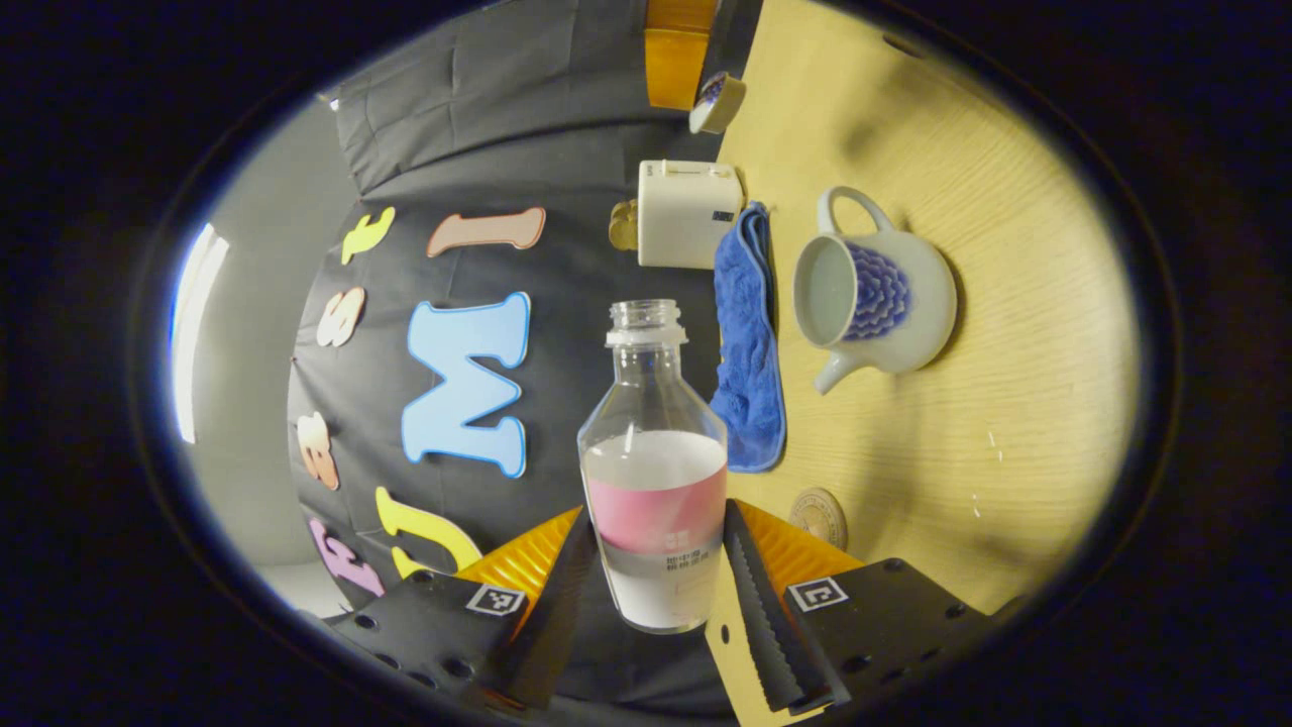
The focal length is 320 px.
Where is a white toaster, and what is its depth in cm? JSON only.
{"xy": [688, 190], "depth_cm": 40.1}
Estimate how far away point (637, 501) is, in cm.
10.4
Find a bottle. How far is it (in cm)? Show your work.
Location: (652, 435)
Opposite edges: (581, 466), (726, 466)
Span in the image = 726 − 581 = 145 px
True span ≈ 5.4 cm
Distance from the camera = focal length × true span ÷ span in the image = 320 × 5.4 ÷ 145 = 11.9 cm
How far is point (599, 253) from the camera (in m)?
0.56
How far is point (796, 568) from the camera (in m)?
0.08
